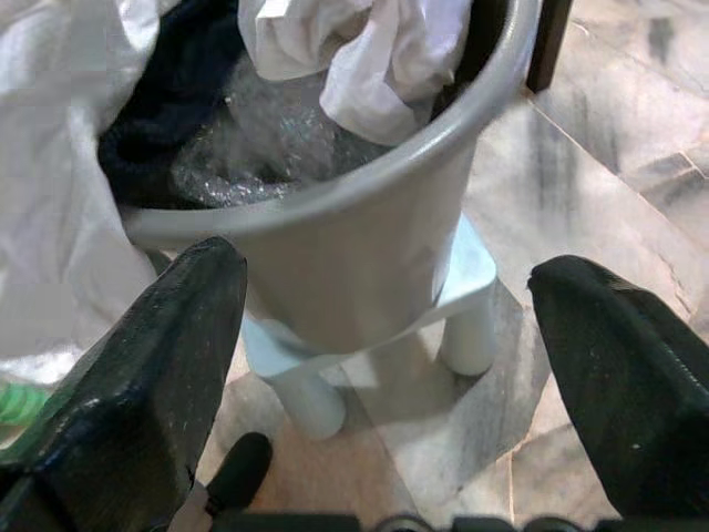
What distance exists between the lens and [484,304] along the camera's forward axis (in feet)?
1.80

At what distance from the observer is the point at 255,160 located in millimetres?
239

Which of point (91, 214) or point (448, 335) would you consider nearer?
point (91, 214)

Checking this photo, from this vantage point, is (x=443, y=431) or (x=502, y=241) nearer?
(x=443, y=431)

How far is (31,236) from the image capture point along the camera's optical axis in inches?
7.81

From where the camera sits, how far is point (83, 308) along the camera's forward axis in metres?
0.22

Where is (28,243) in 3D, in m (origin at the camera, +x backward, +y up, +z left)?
(-0.198, 0.010, 0.145)

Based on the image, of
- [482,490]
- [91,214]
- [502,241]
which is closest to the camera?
[91,214]

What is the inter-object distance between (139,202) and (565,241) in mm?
771

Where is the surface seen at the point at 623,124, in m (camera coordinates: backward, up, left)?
(-0.910, 0.288, -0.551)

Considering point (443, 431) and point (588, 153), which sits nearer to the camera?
point (443, 431)

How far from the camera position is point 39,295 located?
208 millimetres

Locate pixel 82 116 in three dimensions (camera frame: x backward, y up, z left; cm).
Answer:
(-20.0, 6.7, 12.2)

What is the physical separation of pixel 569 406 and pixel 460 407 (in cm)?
65.2

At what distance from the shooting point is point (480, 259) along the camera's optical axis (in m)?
0.51

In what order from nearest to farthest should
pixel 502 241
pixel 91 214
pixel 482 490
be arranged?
1. pixel 91 214
2. pixel 482 490
3. pixel 502 241

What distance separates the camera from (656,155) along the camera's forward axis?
86.8 cm

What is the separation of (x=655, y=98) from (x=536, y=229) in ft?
1.39

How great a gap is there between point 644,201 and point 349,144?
808 millimetres

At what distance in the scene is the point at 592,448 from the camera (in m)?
0.08

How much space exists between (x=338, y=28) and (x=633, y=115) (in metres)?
0.94

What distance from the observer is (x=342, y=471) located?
688 millimetres

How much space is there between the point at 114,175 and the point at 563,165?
87.7 centimetres
